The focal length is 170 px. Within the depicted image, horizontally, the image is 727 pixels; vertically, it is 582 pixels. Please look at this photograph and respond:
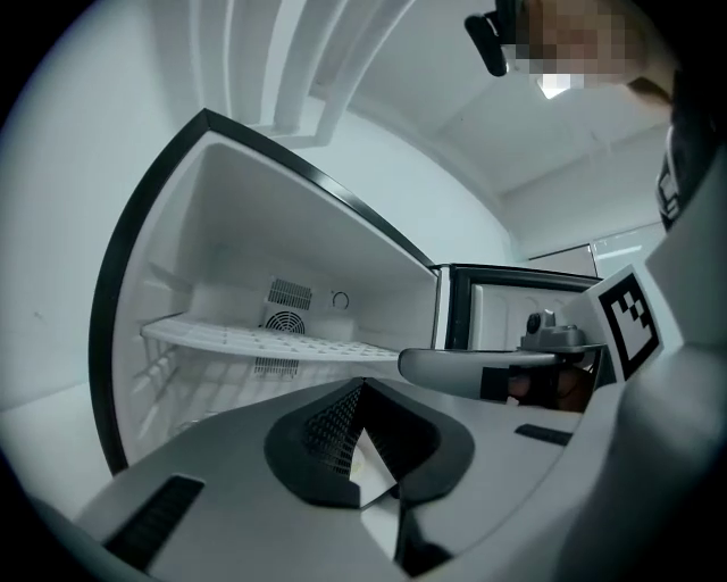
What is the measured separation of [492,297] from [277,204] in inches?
13.40

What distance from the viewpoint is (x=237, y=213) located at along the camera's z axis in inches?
6.92

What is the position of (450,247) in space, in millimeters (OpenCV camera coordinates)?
(513, -263, 924)

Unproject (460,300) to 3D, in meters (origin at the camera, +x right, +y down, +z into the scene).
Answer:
(0.163, 0.015, 0.263)

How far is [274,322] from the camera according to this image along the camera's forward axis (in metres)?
0.30

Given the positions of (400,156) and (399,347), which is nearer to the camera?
(399,347)

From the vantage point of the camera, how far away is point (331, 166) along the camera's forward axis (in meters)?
0.69

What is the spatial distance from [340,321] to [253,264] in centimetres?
22.5

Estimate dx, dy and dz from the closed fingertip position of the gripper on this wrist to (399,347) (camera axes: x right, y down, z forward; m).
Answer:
(0.065, 0.058, 0.221)

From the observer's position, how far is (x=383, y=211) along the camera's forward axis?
717 mm

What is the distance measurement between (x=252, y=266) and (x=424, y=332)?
335 mm

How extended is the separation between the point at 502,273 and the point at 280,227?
354 millimetres

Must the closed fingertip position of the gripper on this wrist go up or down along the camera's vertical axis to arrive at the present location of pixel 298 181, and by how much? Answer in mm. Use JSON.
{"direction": "up", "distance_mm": 155}

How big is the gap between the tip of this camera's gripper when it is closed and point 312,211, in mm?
168

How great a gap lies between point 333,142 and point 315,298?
2.770 ft

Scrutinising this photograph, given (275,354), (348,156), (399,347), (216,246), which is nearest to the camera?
(275,354)

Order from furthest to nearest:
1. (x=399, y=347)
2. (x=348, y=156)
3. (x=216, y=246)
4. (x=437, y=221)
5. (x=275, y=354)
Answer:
(x=437, y=221), (x=348, y=156), (x=399, y=347), (x=216, y=246), (x=275, y=354)

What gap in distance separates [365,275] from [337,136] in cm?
86.8

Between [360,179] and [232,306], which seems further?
[360,179]

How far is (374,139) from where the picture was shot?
2.559 ft

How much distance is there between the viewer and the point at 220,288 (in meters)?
0.24

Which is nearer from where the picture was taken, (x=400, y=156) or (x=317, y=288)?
(x=317, y=288)

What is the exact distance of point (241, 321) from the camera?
0.26 metres

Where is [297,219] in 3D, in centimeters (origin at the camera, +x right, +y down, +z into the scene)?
(-8.0, -8.7, 19.1)

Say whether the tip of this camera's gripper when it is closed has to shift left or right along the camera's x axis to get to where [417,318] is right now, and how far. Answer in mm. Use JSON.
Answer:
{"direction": "right", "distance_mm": 95}

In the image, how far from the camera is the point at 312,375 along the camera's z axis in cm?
34.5

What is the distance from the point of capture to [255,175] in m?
0.12
